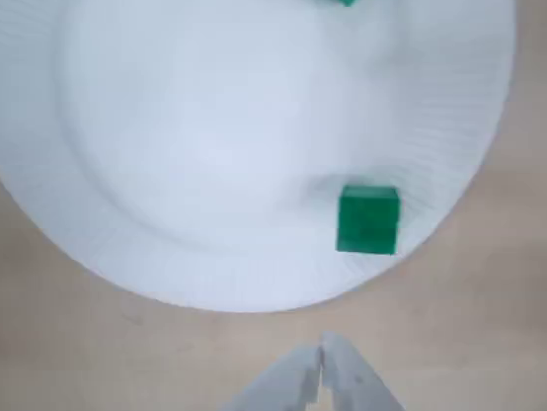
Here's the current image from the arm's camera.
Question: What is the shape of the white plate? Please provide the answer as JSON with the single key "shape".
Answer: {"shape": "round"}

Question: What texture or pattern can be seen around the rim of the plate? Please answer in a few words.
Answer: Fine radial ridges

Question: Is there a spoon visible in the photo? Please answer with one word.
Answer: No

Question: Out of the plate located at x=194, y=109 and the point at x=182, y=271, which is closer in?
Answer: the plate located at x=194, y=109

